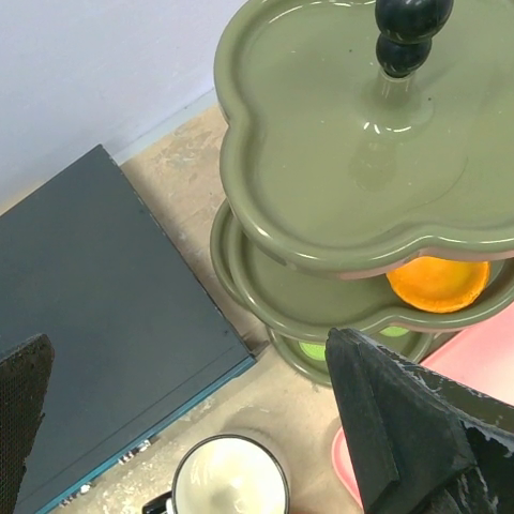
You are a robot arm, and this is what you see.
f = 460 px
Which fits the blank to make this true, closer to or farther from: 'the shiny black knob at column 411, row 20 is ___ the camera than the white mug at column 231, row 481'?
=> closer to
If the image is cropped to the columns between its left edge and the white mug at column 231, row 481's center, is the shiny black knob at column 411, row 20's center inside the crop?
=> no
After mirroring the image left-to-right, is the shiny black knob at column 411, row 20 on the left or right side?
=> left
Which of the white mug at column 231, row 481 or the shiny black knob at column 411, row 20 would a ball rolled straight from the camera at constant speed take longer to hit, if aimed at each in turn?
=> the white mug
